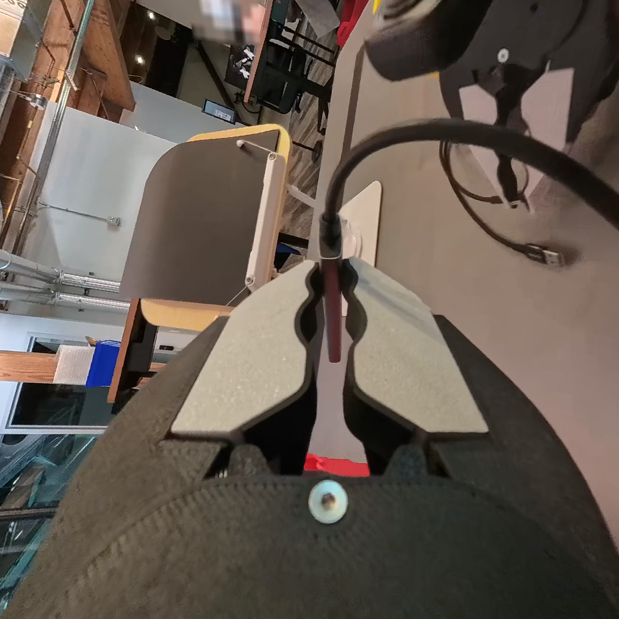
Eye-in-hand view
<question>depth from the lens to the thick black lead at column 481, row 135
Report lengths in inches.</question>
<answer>I'd say 2.2in.</answer>
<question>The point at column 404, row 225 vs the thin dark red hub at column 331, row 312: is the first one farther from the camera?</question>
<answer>yes</answer>
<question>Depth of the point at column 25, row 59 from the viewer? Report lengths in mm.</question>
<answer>I'd estimate 2713mm.</answer>
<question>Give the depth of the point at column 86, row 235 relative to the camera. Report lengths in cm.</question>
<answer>Maybe 415.9cm.</answer>
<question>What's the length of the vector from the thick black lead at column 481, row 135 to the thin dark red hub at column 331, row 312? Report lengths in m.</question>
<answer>About 0.090m apart.</answer>
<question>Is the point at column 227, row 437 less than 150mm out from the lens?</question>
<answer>yes</answer>
